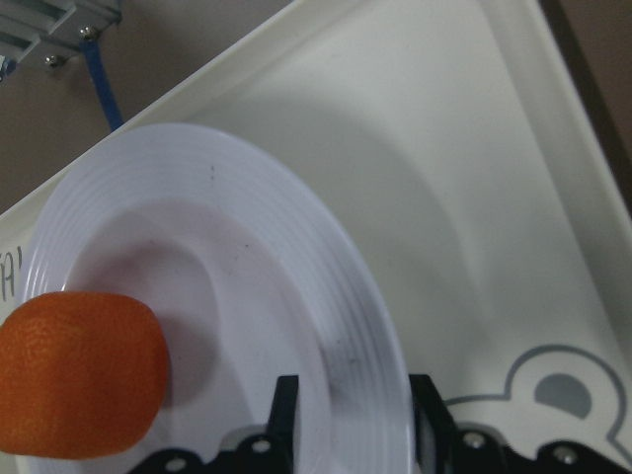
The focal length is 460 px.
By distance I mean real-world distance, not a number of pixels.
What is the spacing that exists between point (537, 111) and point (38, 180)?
285 millimetres

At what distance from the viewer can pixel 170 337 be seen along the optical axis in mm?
211

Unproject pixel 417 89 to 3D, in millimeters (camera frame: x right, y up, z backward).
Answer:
(35, 54, -170)

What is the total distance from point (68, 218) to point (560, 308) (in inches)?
8.01

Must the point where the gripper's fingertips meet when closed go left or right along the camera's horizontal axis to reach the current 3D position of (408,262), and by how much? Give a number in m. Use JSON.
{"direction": "right", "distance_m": 0.022}

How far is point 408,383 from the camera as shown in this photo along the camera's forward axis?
0.135m

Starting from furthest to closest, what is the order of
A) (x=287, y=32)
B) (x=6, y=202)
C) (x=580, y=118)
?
(x=6, y=202)
(x=287, y=32)
(x=580, y=118)

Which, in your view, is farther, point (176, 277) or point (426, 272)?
point (176, 277)

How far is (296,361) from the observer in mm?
176

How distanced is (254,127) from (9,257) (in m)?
0.209

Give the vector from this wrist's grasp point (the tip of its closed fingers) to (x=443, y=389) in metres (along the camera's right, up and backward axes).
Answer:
(0.034, 0.003, -0.008)

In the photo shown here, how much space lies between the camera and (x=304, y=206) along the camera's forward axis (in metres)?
0.146

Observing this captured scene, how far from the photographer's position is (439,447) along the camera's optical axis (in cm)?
11.7

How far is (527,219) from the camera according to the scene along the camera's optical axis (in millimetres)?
154

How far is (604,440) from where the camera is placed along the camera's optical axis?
0.144 metres

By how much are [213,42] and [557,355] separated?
0.195 meters

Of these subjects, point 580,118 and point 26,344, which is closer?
point 580,118

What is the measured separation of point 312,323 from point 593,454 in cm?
8.2

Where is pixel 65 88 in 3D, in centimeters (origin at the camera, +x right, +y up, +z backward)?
(-15.3, 8.7, -27.1)

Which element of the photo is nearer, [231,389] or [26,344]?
[26,344]

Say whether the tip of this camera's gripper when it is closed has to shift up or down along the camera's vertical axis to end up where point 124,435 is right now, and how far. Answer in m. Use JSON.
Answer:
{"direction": "down", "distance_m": 0.019}

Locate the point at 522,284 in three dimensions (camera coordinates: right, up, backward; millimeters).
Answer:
(68, -17, -155)

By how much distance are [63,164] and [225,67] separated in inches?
5.28

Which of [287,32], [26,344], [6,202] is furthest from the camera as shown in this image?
[6,202]

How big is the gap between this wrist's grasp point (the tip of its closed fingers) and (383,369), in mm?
31

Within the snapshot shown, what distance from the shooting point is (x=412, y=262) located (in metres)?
0.173

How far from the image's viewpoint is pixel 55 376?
163 mm
